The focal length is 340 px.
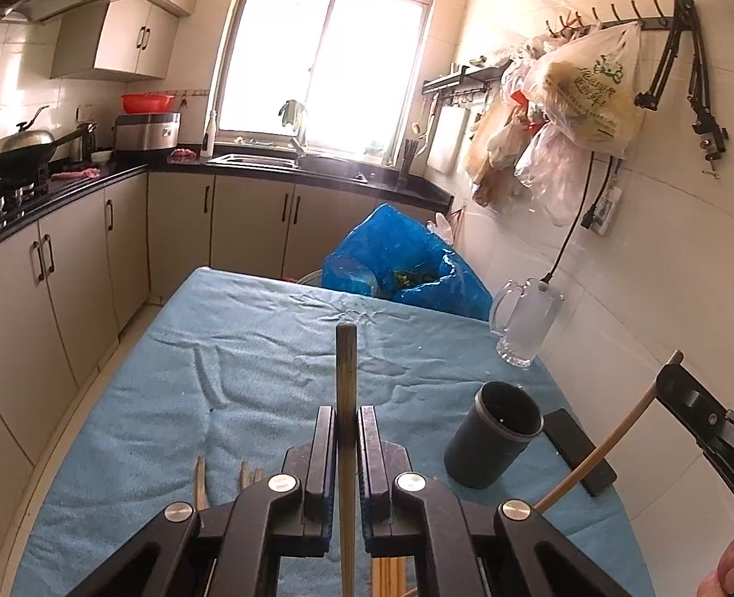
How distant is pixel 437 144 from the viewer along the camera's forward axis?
65.62 inches

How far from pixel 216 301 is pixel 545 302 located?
56.1 cm

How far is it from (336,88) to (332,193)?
2.851ft

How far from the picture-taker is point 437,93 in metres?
1.52

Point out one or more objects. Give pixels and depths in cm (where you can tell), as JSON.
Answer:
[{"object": "worktop", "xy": [250, 368], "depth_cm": 40.8}, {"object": "pale chopstick", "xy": [346, 379], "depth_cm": 10.7}, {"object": "wok", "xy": [20, 151]}, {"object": "blue bag", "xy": [405, 274], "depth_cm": 95.5}, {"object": "dark cup", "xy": [496, 439], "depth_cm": 29.1}]

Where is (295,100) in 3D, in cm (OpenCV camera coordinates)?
(-35.5, -105.2, 153.3)

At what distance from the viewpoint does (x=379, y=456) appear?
0.09 metres

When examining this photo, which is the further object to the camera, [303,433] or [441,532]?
[303,433]

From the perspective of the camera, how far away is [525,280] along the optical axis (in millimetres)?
900

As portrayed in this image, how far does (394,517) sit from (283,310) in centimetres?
50.5

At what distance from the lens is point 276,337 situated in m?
0.48

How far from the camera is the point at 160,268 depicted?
4.978 ft

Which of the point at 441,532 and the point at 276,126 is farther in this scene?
the point at 276,126

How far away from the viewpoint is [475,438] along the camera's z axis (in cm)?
31.1

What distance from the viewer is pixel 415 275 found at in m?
0.96

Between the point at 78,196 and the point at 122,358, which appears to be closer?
the point at 78,196

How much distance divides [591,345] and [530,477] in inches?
15.80

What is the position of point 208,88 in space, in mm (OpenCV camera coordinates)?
(-908, -1279, 1563)
